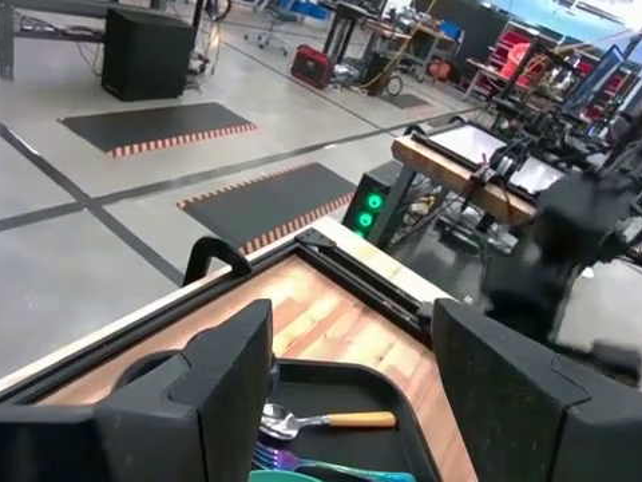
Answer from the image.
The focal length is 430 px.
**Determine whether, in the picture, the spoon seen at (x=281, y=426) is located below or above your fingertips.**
below

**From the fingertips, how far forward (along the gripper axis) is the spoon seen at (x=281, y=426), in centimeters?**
29.1 centimeters

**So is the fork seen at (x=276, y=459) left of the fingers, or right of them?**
left

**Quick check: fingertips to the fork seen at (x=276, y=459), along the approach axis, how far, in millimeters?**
256 millimeters

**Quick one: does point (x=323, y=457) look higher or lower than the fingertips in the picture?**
lower

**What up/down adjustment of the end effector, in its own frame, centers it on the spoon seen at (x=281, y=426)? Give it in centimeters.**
down: 30.4 centimeters

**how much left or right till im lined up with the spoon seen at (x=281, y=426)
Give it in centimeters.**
left: 5.3 centimeters

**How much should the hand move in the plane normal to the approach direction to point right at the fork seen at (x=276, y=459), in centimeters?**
left: 5.6 centimeters and down: 31.6 centimeters

